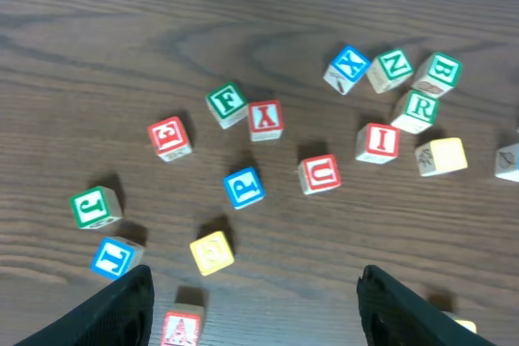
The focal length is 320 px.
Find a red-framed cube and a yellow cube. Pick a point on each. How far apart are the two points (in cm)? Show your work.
Red-framed cube: at (166, 131), depth ~ 29.2 cm
Yellow cube: at (214, 257), depth ~ 27.4 cm
Difference in the image plane ~ 12.1 cm
Depth difference = 29.2 - 27.4 = 1.8 cm
Distance = sqrt(difference in the image plane**2 + depth difference**2) = sqrt(12.1**2 + 1.8**2) = 12.2 cm
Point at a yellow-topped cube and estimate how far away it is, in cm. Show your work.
Location: (441, 157)
Edges: (436, 139), (444, 172)
Apparent size = sqrt((444 - 436)**2 + (172 - 139)**2) = 34 px
Real size ~ 3.2 cm
Distance from the camera = focal length * real size / apparent size = 320 * 3.2 / 34 = 30.1 cm
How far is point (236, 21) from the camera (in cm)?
34.8
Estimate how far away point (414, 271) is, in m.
0.30
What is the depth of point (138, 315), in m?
0.09
